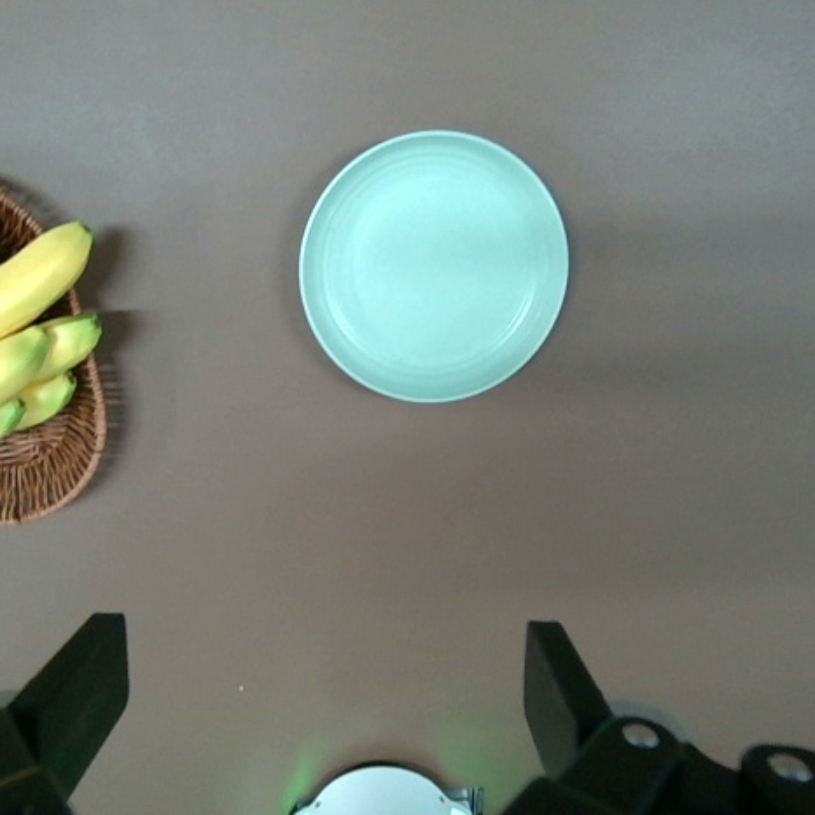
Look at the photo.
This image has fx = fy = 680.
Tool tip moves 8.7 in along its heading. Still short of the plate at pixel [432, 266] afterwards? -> Yes
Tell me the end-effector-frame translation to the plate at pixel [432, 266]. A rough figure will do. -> It's 2 in right, 5 in up and 15 in forward in the gripper's frame.
